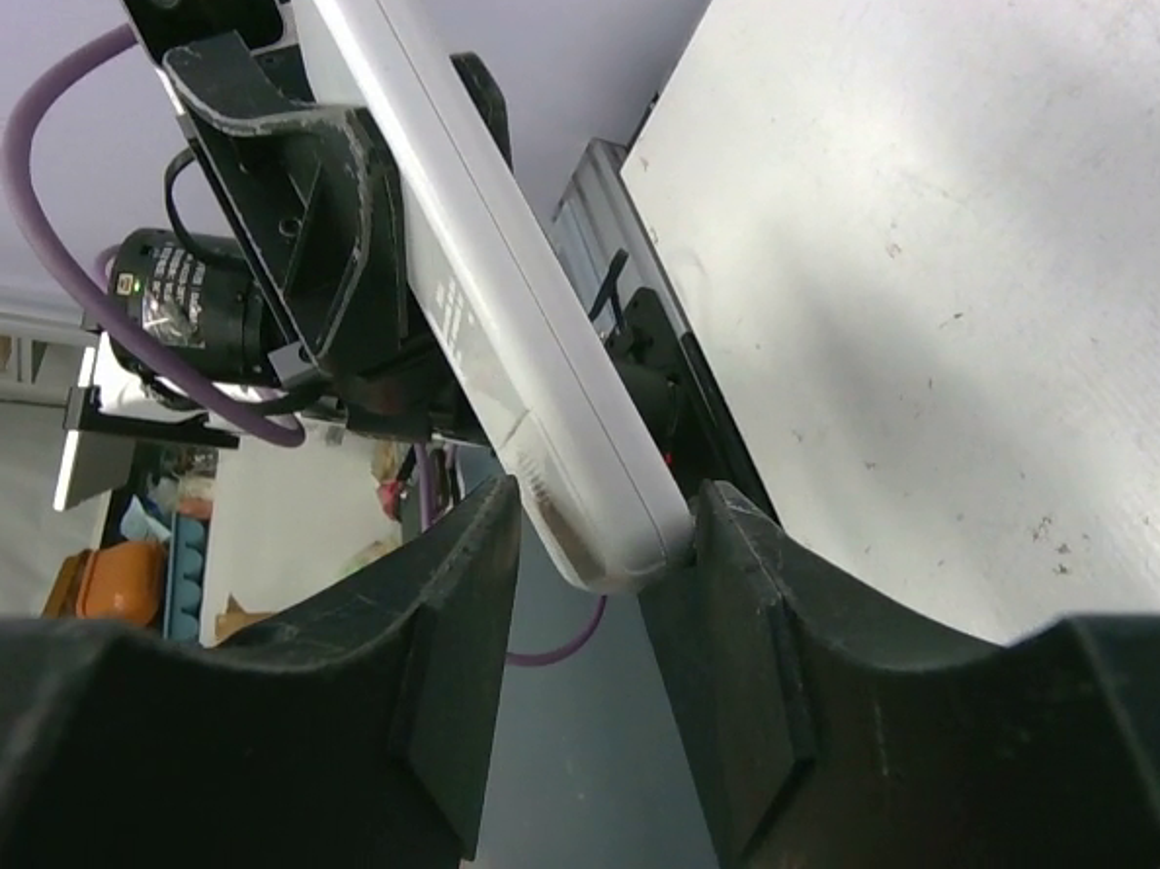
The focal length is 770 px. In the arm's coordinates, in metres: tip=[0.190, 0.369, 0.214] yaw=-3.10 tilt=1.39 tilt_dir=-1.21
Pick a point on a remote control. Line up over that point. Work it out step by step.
Remote control: pixel (489, 303)
Going straight down, the gripper lands at: (1158, 564)
Gap right in the image: about 0.021 m, ignoring height (the point only appears left of the landing spot because of the viewpoint)
Gap up in the image: about 0.023 m
Image right, in the arm's axes = (cos(yaw), sin(yaw)) = (cos(-3.10), sin(-3.10)) = (-0.999, -0.042)
Image up, in the arm's axes = (-sin(yaw), cos(yaw)) = (0.042, -0.999)
Move = gap right * image right + gap up * image up = 0.021 * (-0.999, -0.042) + 0.023 * (0.042, -0.999) = (-0.020, -0.024) m
Goal = tip + move = (0.190, 0.369) + (-0.020, -0.024) = (0.170, 0.345) m
Distance to move = sqrt((-0.020)^2 + (-0.024)^2) = 0.031 m
Lined up to begin with (within 0.02 m)? 0.031 >= 0.02, so no
